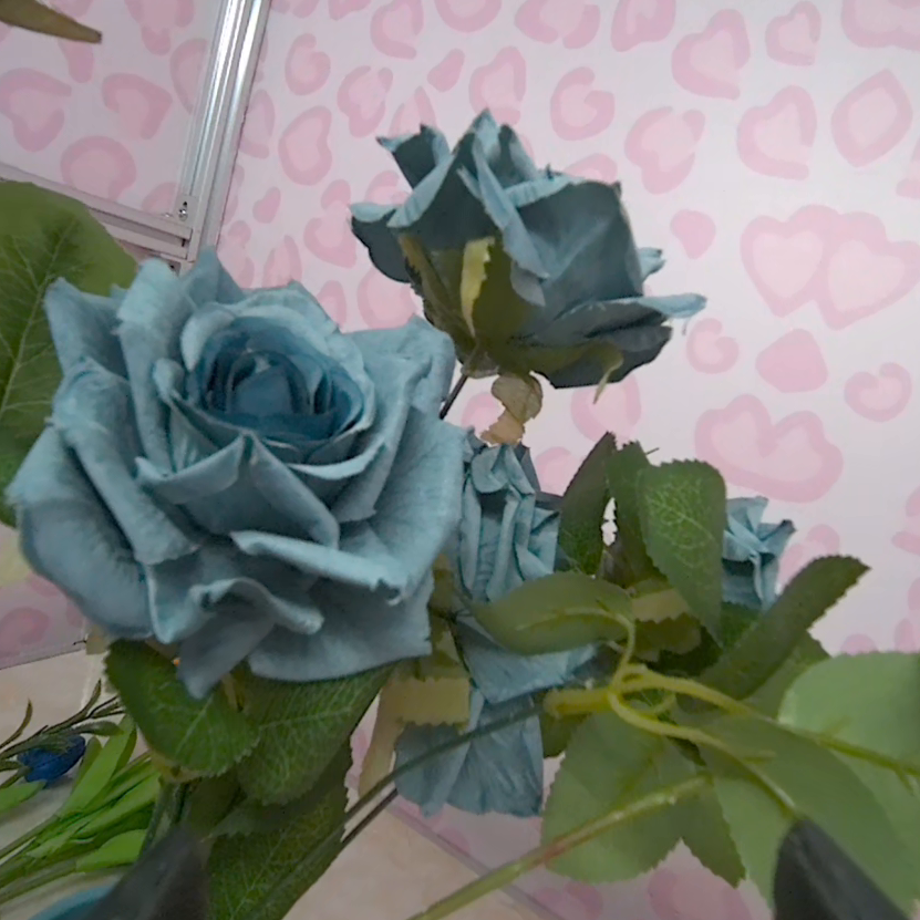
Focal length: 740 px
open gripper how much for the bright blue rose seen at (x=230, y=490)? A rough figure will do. The estimated width of the bright blue rose seen at (x=230, y=490) is 7 cm.
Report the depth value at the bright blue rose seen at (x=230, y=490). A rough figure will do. The camera sees the bright blue rose seen at (x=230, y=490) at a depth of 13 cm.
